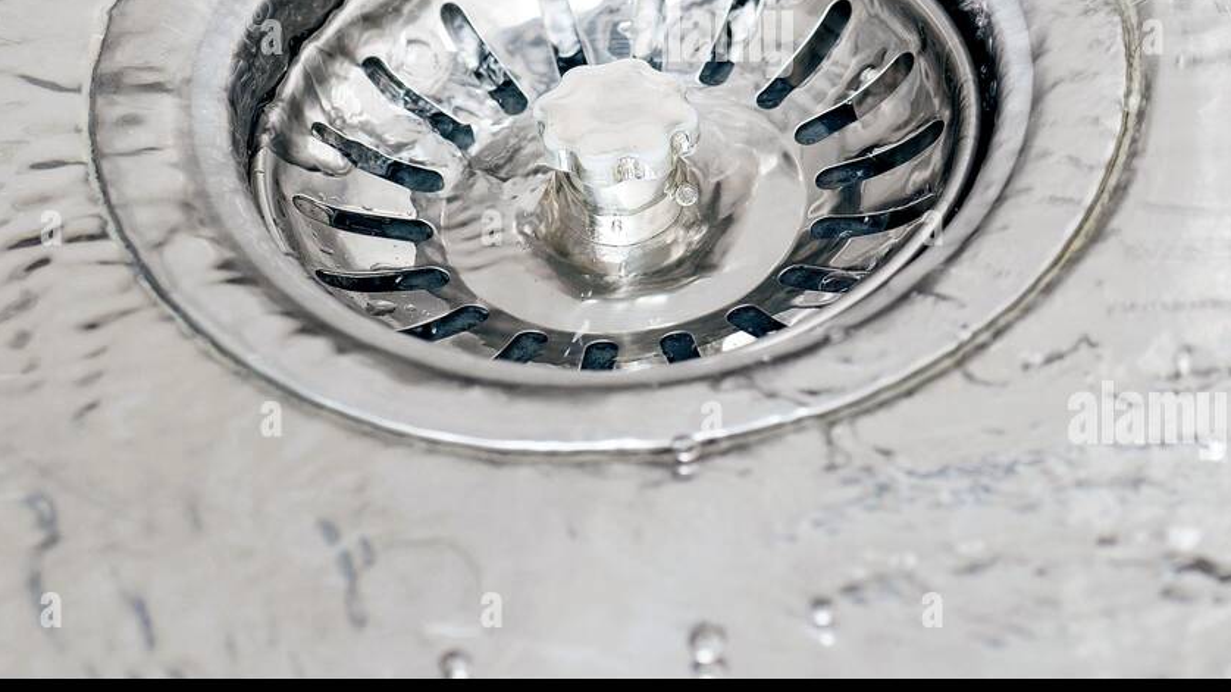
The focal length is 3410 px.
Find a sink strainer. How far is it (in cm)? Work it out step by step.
Pixel: (611, 85)
Endpoints: (100, 124), (1131, 47)
Size in the image = √((1131 − 100)² + (124 − 47)²) = 1034 px
Physical size ≈ 11.5 cm
Distance from the camera = focal length × physical size / size in the image = 3410 × 11.5 / 1034 = 37.9 cm
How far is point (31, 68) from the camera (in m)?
0.364
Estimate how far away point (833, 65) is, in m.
0.391
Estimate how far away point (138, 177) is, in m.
0.352
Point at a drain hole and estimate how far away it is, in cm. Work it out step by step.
Pixel: (363, 221)
Endpoints: (294, 204), (432, 234)
Size in the image = √((432 − 294)² + (234 − 204)²) = 141 px
Physical size ≈ 1.6 cm
Distance from the camera = focal length × physical size / size in the image = 3410 × 1.6 / 141 = 38.7 cm
